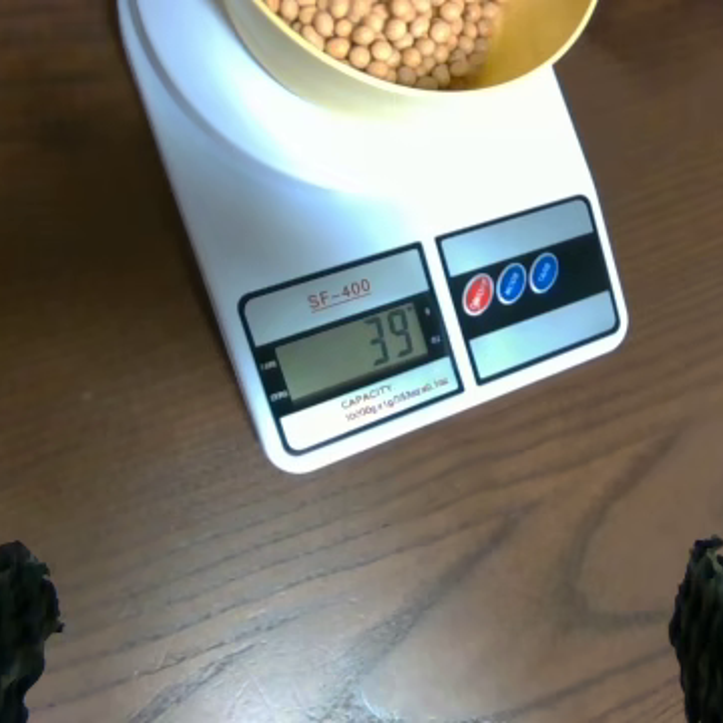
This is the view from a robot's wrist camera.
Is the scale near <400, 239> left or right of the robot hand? right
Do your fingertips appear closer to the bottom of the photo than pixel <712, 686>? nope
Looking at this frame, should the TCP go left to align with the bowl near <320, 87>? yep
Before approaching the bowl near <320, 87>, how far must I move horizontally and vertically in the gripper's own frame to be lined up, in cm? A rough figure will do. left 1 cm and up 6 cm
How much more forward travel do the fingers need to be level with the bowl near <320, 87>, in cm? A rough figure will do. around 12 cm
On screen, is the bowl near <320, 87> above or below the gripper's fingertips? above
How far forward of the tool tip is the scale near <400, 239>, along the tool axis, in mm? around 150 mm
